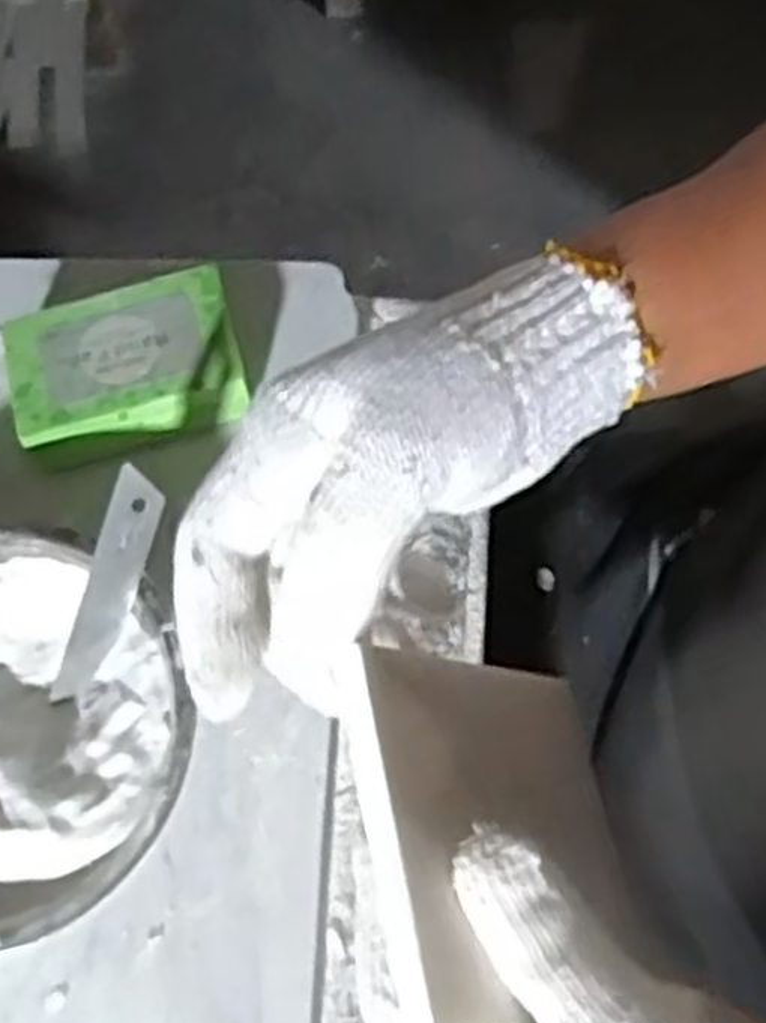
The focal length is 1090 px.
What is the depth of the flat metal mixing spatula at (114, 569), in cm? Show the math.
Edge pixels: (145, 475), (75, 701)
Real span ~ 8.3 cm
Span in pixels = sqrt((145 - 75)**2 + (701 - 475)**2) = 237 px
Depth = focal length * real span / span in pixels = 1090 * 8.3 / 237 = 38.2 cm
